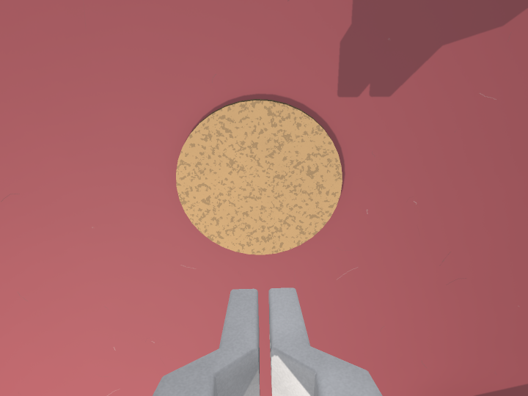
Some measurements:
Question: Would the gripper have to move left or right to meet the point at (218, 321)?
[a] left [b] right
Answer: a

Question: Estimate the distance from the fingertips to the coaster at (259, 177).
[a] 2.1 in [b] 4.0 in [c] 7.5 in [d] 1.1 in
Answer: b

Question: Estimate how far the point at (465, 91) sits to the left or right of the gripper tips.
[a] right by 4.3 in [b] left by 4.3 in
Answer: a

Question: the point at (487, 170) less than 10 in from the end effector fingertips
[a] Yes [b] No
Answer: a

Question: As viewed from the wrist camera, by how much is the point at (465, 91) above or below the gripper's line?
[a] up by 2.4 in [b] down by 2.4 in
Answer: a

Question: how far up or down should you move the gripper, in its own frame, to line up on the point at (218, 321)?
[a] up by 3.7 in [b] down by 3.7 in
Answer: b

